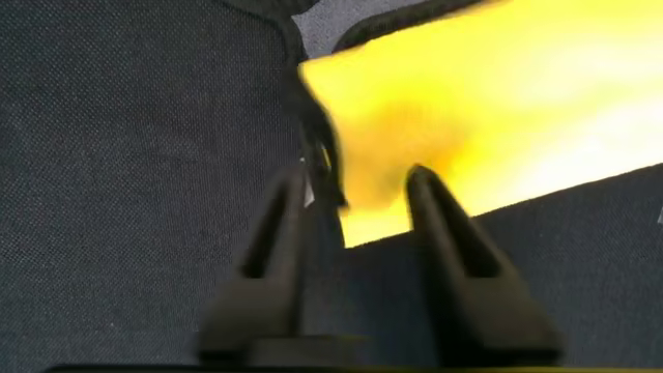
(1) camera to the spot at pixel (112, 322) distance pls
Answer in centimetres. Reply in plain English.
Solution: Looking through the camera, the spot at pixel (112, 322) is about 19.2 cm away.
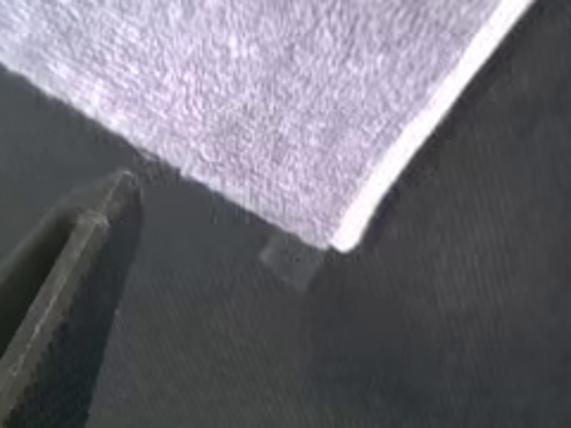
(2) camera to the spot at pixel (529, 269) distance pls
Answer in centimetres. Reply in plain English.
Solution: Looking through the camera, the spot at pixel (529, 269) is about 18.3 cm away.
